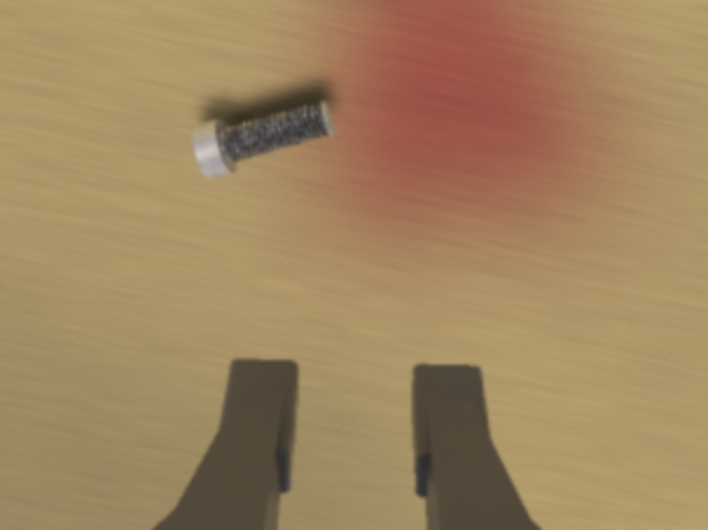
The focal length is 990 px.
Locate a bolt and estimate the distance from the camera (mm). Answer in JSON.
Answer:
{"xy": [255, 136], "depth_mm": 210}

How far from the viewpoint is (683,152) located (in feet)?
0.723

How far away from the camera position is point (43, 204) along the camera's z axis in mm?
232

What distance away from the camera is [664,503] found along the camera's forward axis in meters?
0.288

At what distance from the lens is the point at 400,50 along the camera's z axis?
207 millimetres

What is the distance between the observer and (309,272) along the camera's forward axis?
0.242 metres
